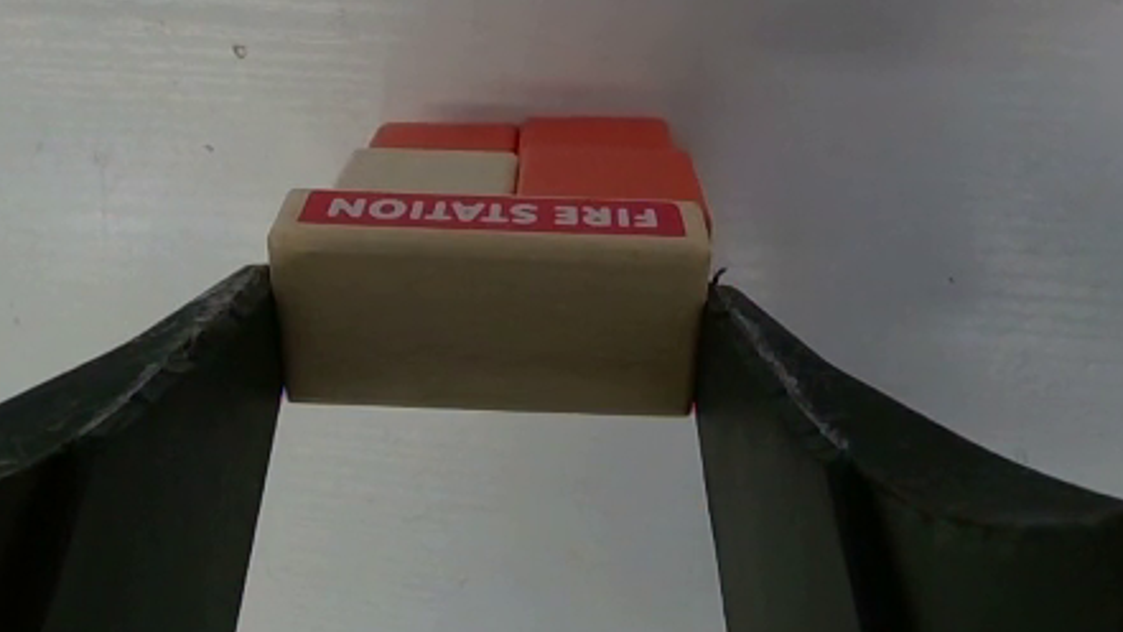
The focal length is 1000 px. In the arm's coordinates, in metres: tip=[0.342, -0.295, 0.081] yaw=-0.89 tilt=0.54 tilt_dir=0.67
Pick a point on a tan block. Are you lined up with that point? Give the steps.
Tan block: at (515, 304)
Going straight down, the gripper lands at: (489, 299)
Error right in the picture ≈ 0.004 m
Error up in the picture ≈ 0.005 m
Picture right, in the arm's axes = (cos(yaw), sin(yaw)) = (cos(-0.89), sin(-0.89)) = (0.629, -0.777)
Picture up, in the arm's axes = (-sin(yaw), cos(yaw)) = (0.777, 0.629)
Move = error right × picture right + error up × picture up = 0.004 × (0.629, -0.777) + 0.005 × (0.777, 0.629) = (0.006, 0.000) m
Target = tip + move = (0.342, -0.295) + (0.006, 0.000) = (0.348, -0.295) m
Length of the move = √(0.006² + 0.000²) = 0.006 m
Lined up (within 0.02 m)? 0.006 < 0.02, so yes
